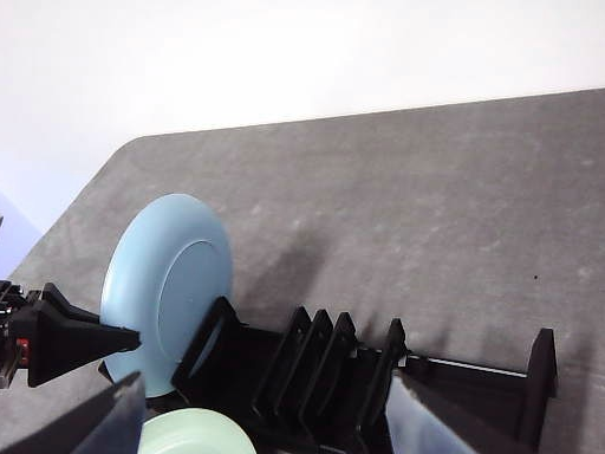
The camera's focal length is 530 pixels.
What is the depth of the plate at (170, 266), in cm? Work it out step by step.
True size ≈ 18.1 cm
Edges: (110, 374), (209, 209)
Size in pixels = √((209 - 110)² + (374 - 209)²) = 192 px
Distance = focal length × true size / size in pixels = 530 × 18.1 / 192 = 50.0 cm
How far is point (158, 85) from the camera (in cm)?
94.1
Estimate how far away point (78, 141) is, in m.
1.174
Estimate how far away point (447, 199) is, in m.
0.613
